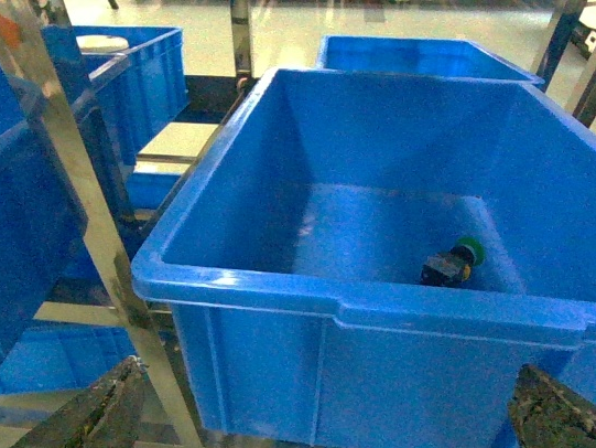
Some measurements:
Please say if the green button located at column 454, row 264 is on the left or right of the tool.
right

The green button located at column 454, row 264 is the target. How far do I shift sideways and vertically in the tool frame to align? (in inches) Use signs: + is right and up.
(6.7, -6.4)

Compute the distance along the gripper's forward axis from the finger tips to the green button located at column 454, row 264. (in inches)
13.8

